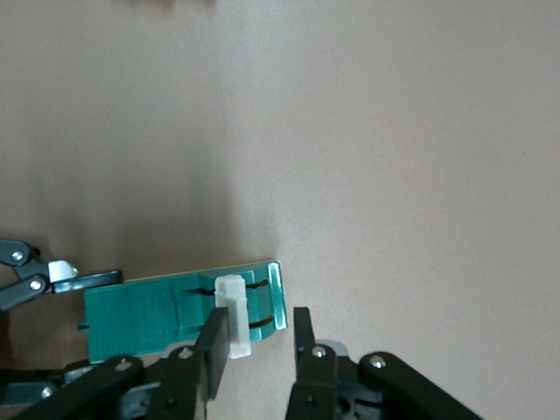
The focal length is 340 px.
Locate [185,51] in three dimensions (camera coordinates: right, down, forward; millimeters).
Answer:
(-71, -118, 247)

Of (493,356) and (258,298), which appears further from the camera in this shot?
(493,356)

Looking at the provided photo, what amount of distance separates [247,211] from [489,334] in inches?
8.34

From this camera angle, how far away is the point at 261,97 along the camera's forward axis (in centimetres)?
25.2

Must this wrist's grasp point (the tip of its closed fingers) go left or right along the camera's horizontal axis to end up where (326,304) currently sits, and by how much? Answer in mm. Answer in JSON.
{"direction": "right", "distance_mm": 43}

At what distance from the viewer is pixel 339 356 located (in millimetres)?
117

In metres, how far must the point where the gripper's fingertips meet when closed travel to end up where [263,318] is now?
0.034

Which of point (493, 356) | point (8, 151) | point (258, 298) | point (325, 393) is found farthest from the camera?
point (493, 356)

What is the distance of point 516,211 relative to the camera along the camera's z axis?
276mm

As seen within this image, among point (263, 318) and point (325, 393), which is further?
point (263, 318)

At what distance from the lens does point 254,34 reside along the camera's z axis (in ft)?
0.841

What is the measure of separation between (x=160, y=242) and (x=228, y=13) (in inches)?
7.02

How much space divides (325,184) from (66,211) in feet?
0.590

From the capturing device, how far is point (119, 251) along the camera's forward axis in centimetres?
22.7

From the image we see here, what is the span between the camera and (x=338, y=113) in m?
0.261

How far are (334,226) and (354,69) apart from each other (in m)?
0.125

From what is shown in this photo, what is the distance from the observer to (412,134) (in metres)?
0.268

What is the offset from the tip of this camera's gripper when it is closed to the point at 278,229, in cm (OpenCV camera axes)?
(0.8, -4.7, 8.1)

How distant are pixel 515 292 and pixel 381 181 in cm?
14.2

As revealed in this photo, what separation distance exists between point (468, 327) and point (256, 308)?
0.176 meters

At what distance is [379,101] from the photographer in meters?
0.267

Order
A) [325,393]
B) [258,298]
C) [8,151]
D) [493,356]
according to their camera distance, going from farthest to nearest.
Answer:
[493,356] → [8,151] → [258,298] → [325,393]

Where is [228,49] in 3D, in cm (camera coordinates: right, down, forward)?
(-4.0, -12.1, 25.2)

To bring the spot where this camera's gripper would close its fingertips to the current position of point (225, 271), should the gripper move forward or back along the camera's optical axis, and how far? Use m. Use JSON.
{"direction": "forward", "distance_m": 0.040}

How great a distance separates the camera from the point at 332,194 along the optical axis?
25.4cm

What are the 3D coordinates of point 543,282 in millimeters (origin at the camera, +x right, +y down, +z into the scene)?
(213, 58, 274)

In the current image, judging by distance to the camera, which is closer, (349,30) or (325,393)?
(325,393)
